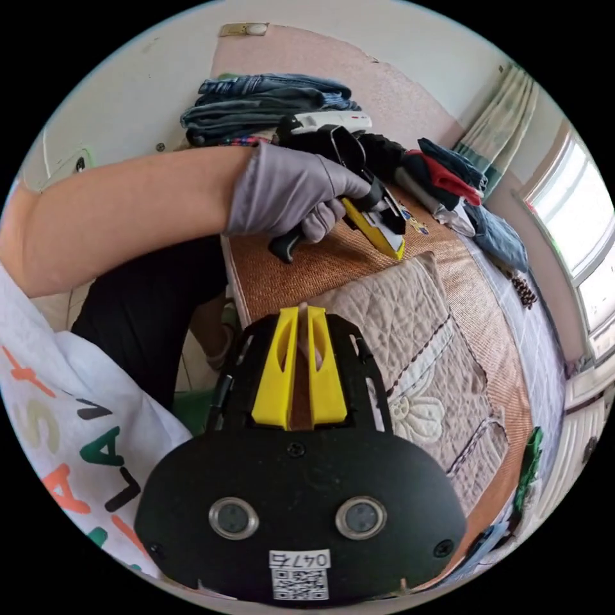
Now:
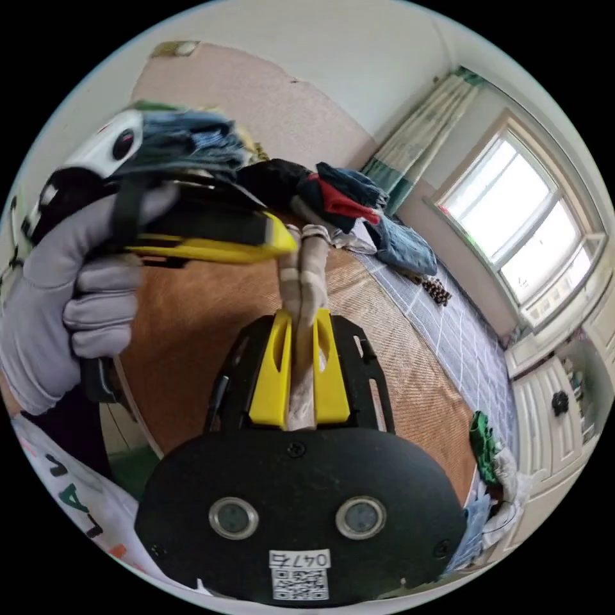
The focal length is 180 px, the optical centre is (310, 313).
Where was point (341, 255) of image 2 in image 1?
[445, 231]
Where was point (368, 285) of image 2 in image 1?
[469, 264]
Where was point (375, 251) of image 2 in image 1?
[473, 234]
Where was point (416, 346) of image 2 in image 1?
[506, 337]
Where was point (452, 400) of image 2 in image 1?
[523, 405]
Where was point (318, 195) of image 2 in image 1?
[423, 169]
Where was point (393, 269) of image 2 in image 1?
[487, 256]
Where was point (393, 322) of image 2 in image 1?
[490, 307]
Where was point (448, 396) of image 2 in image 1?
[521, 400]
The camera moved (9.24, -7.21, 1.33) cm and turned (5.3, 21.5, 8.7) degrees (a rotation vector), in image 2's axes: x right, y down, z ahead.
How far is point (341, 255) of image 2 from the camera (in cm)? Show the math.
In image 1: (445, 231)
Lens distortion: too large to triangulate
Depth ≈ 59.0 cm
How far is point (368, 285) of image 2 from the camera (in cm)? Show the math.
In image 1: (469, 264)
Lens distortion: too large to triangulate
Depth ≈ 56.7 cm
